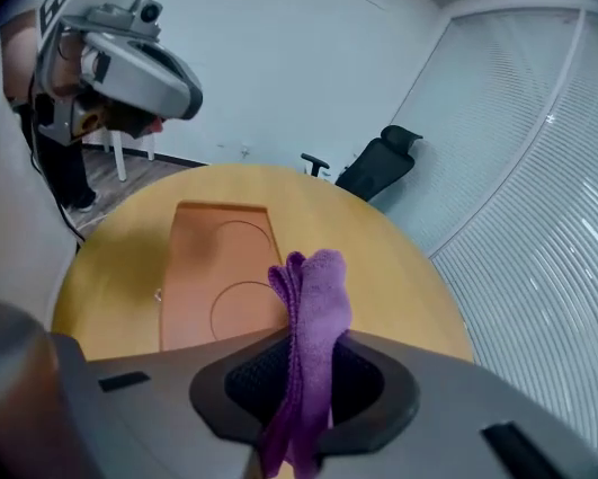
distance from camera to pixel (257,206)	282 millimeters
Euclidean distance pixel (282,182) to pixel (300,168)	1425 millimeters
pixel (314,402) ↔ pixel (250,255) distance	184 millimeters
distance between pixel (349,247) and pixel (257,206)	272 millimeters
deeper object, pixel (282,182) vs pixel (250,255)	pixel (282,182)
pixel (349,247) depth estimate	442 millimeters
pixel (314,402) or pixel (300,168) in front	pixel (314,402)
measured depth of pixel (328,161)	1780 millimeters
